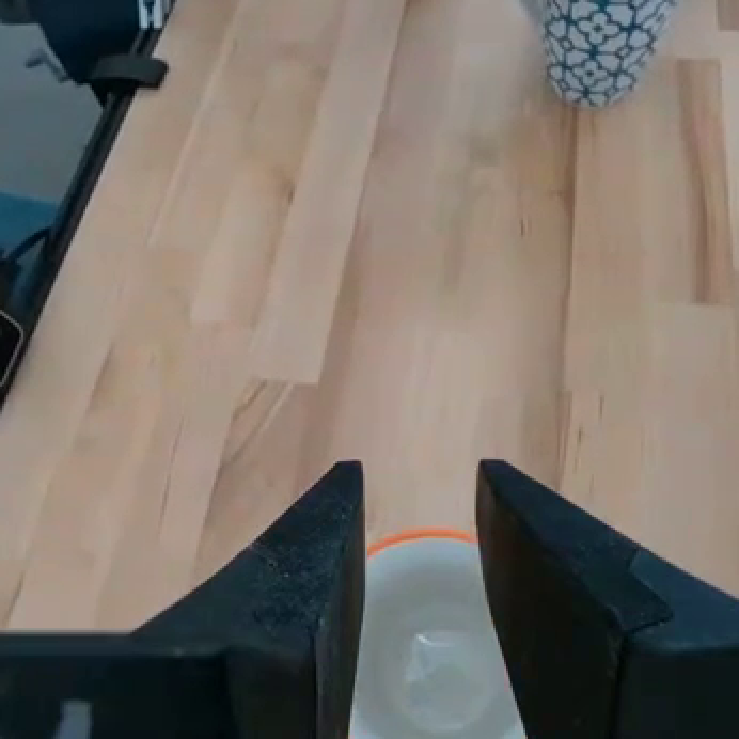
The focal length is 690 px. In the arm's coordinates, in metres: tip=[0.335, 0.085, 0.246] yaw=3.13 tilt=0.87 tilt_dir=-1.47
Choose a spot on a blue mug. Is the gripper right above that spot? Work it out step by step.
Blue mug: pixel (603, 18)
Going straight down, the gripper lands at: (453, 658)
Gap right in the picture ≈ 0.110 m
Gap up in the picture ≈ 0.341 m
Picture right, in the arm's axes = (cos(yaw), sin(yaw)) = (cos(3.13), sin(3.13)) = (-1.000, 0.012)
Picture up, in the arm's axes = (-sin(yaw), cos(yaw)) = (-0.012, -1.000)
Move = gap right × picture right + gap up × picture up = 0.110 × (-1.000, 0.012) + 0.341 × (-0.012, -1.000) = (-0.114, -0.340) m
Target = tip + move = (0.335, 0.085) + (-0.114, -0.340) = (0.221, -0.255) m
Length of the move = √((-0.114)² + (-0.340)²) = 0.359 m
Lined up (within 0.02 m)? 0.359 ≥ 0.02, so no
